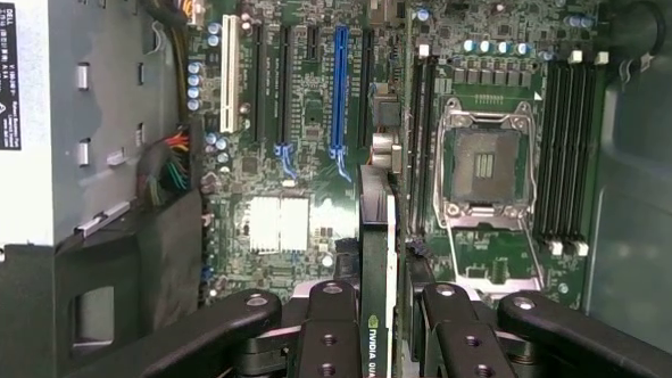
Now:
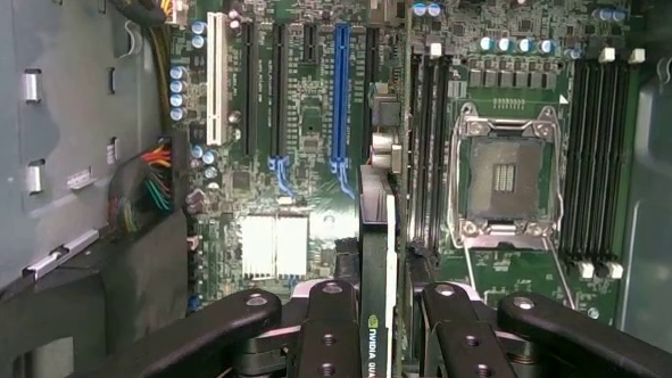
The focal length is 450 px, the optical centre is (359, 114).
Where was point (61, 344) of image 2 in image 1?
[105, 292]
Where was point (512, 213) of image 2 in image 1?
[491, 197]
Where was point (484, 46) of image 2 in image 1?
[467, 47]
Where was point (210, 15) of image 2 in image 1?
[225, 17]
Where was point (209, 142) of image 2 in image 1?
[222, 130]
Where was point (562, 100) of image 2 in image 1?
[536, 97]
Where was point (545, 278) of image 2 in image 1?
[520, 256]
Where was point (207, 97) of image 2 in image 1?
[221, 89]
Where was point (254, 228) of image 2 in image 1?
[260, 207]
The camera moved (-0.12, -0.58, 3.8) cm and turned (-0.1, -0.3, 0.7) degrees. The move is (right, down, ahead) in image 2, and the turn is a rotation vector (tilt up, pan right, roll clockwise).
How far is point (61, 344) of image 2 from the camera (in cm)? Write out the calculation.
In image 1: (105, 292)
Lens distortion: small
With the camera's turn undone = (105, 292) rotated by (0.1, 0.3, -0.7) degrees = (110, 294)
Parallax in y = 294 - 344 = -50 px
Pixels from centre = 294 - 114 = 180 px
Depth = (focal length * move down - pixels from centre * move ahead) / parallax = (450 * (-0.58) - 180 * 3.8) / (-50) = (-261 - 684) / (-50) = -945 / (-50) = 18.9 cm
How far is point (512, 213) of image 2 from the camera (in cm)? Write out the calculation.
In image 1: (491, 197)
Lens distortion: small
With the camera's turn undone = (491, 197) rotated by (0.1, 0.3, -0.7) degrees = (495, 195)
Parallax in y = 195 - 213 = -18 px
Pixels from centre = 195 - 114 = 81 px
Depth = (focal length * move down - pixels from centre * move ahead) / parallax = (450 * (-0.58) - 81 * 3.8) / (-18) = (-261 - 307.8) / (-18) = -568.8 / (-18) = 31.6 cm
